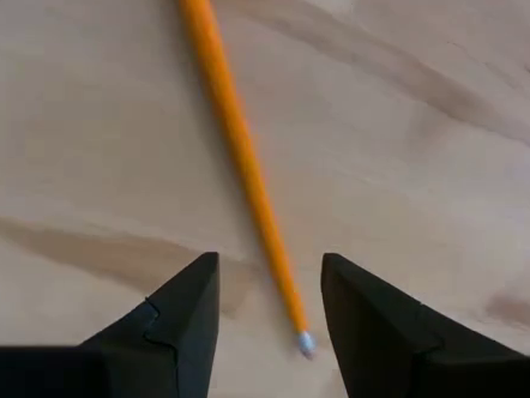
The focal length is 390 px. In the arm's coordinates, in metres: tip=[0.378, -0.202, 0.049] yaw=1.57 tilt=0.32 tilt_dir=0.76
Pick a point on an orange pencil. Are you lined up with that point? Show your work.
Orange pencil: pixel (239, 154)
Going straight down, the gripper lands at: (239, 191)
Gap right in the picture ≈ -0.001 m
Gap up in the picture ≈ 0.017 m
Picture right, in the arm's axes = (cos(yaw), sin(yaw)) = (cos(1.57), sin(1.57)) = (0.001, 1.000)
Picture up, in the arm's axes = (-sin(yaw), cos(yaw)) = (-1.000, 0.001)
Move = gap right × picture right + gap up × picture up = -0.001 × (0.001, 1.000) + 0.017 × (-1.000, 0.001) = (-0.017, -0.001) m
Target = tip + move = (0.378, -0.202) + (-0.017, -0.001) = (0.361, -0.203) m
Distance to move = √((-0.017)² + (-0.001)²) = 0.017 m
Lined up (within 0.02 m)? 0.017 < 0.02, so yes
